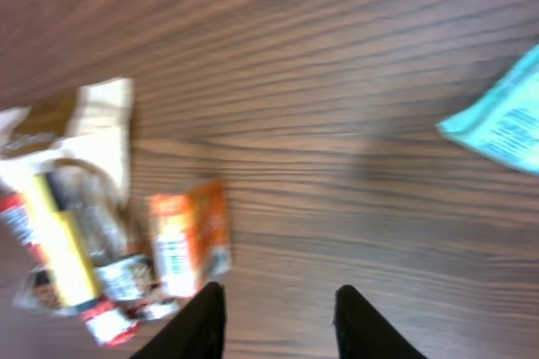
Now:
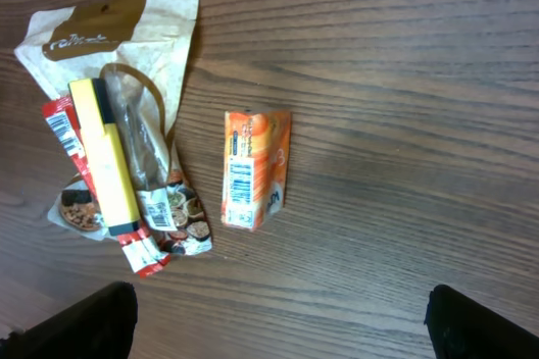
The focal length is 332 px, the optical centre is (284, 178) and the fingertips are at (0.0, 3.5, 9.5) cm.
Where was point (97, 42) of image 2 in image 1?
[43, 140]
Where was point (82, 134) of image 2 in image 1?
[36, 224]
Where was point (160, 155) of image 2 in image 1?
[117, 231]
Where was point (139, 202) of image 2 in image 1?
[98, 278]
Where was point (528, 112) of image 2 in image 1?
[421, 160]
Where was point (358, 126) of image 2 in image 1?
[282, 186]
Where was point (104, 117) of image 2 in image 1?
[58, 206]
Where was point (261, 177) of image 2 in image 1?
[195, 249]
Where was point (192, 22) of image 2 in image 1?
[127, 110]
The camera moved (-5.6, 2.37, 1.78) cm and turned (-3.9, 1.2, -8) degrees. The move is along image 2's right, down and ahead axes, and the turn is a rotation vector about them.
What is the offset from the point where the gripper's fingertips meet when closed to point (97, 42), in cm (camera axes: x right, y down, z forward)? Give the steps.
Same point in image 1: (43, 140)
Lens distortion: small
Corrected for the turn = (43, 140) rotated by (3.9, -1.2, 8) degrees = (38, 81)
Disparity in x = 38 - 97 = -59 px
Pixels from centre = 38 - 284 = -246 px
Depth = (focal length * move right - pixels from centre * move ahead) / disparity = (332 * (-5.6) - (-246) * 1.78) / (-59) = (-1859.2 - (-437.88)) / (-59) = -1421.32 / (-59) = 24.1 cm
Right of the camera: about -13.7 cm
Down from the camera: about -10.0 cm
From the fingertips = (right, down, depth) - fingertips = (-13.7, -10.0, 24.1) - (0.0, 3.5, 9.5) = (-13.7, -13.5, 14.6) cm
Would the fingertips close on that exact spot? no
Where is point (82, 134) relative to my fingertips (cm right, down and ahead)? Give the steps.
Same point in image 1: (36, 224)
Lens distortion: small
Corrected for the turn = (36, 224) rotated by (3.9, -1.2, 8) degrees = (23, 166)
Disparity in x = 23 - 82 = -59 px
Pixels from centre = 23 - 284 = -261 px
Depth = (focal length * move right - pixels from centre * move ahead) / disparity = (332 * (-5.6) - (-261) * 1.78) / (-59) = (-1859.2 - (-464.58)) / (-59) = -1394.62 / (-59) = 23.6 cm
Right of the camera: about -14.5 cm
Down from the camera: about -3.2 cm
From the fingertips = (right, down, depth) - fingertips = (-14.5, -3.2, 23.6) - (0.0, 3.5, 9.5) = (-14.5, -6.7, 14.1) cm
Would the fingertips close on that exact spot? no
